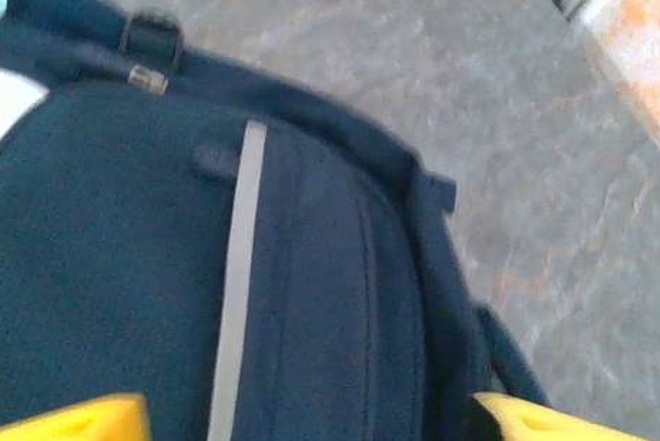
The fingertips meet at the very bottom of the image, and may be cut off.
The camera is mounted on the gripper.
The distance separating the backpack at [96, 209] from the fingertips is 16 centimeters.
